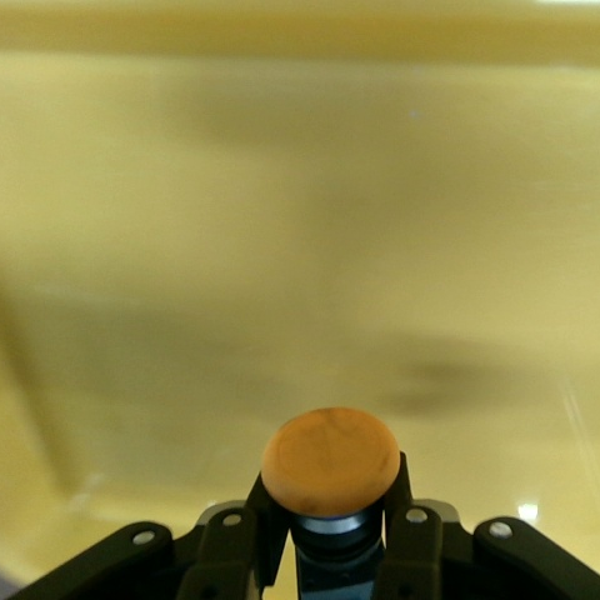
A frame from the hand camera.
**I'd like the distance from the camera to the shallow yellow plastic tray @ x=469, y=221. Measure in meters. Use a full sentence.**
Measured from the camera, the shallow yellow plastic tray @ x=469, y=221 is 0.157 meters away.

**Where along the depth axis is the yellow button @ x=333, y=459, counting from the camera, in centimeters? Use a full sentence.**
The yellow button @ x=333, y=459 lies at roughly 13.4 centimeters from the camera.

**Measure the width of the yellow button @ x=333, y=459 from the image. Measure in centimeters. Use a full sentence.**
The true width of the yellow button @ x=333, y=459 is 3.8 centimeters.

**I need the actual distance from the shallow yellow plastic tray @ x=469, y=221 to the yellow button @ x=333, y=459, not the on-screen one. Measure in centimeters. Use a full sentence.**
The distance of the shallow yellow plastic tray @ x=469, y=221 from the yellow button @ x=333, y=459 is about 8.5 centimeters.

